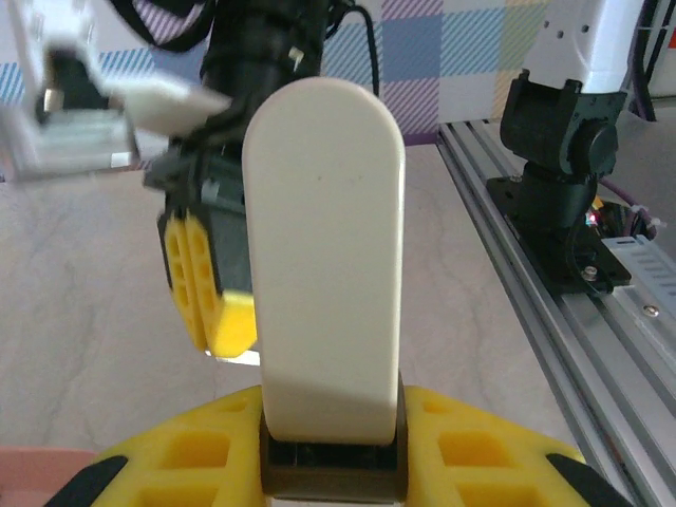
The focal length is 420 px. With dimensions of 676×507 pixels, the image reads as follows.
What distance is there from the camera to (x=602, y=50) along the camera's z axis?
30.6 centimetres

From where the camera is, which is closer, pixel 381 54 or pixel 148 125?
pixel 148 125

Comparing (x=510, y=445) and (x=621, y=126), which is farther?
(x=621, y=126)

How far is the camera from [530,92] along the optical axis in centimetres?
35.0

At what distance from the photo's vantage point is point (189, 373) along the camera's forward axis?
328 millimetres

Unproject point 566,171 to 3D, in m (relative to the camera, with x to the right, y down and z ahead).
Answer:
(0.199, -0.071, 0.350)

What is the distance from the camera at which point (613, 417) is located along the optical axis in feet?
0.876

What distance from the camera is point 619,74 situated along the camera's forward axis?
319 mm

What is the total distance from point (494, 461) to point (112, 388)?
1.085 ft

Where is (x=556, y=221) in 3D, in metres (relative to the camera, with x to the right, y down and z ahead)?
(0.214, -0.032, 0.394)

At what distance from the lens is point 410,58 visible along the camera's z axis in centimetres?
63.0

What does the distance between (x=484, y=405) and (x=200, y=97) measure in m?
0.256

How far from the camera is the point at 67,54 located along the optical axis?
0.437ft

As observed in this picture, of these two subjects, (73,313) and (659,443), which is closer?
(659,443)

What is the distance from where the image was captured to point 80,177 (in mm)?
662

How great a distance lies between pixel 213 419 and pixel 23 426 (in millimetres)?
323

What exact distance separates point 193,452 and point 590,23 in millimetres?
373

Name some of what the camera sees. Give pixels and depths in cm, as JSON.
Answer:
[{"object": "metal rail", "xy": [560, 306], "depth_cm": 34.9}]
